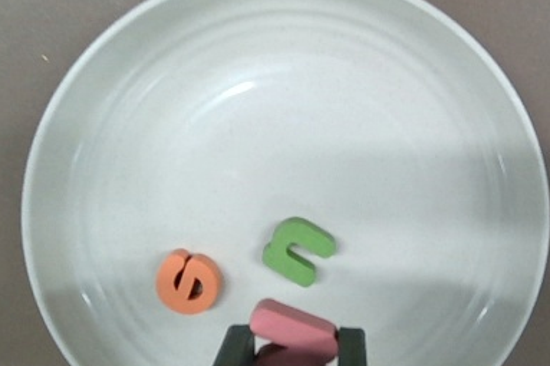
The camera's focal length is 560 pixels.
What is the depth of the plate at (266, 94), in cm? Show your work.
Physical size ~ 19.5 cm
Opposite edges: (23, 188), (547, 191)
Size in the image = sqrt((547 - 23)**2 + (191 - 188)**2) = 524 px
Depth = focal length * physical size / size in the image = 560 * 19.5 / 524 = 20.8 cm
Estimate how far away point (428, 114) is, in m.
0.221
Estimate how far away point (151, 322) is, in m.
0.231
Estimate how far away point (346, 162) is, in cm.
22.6
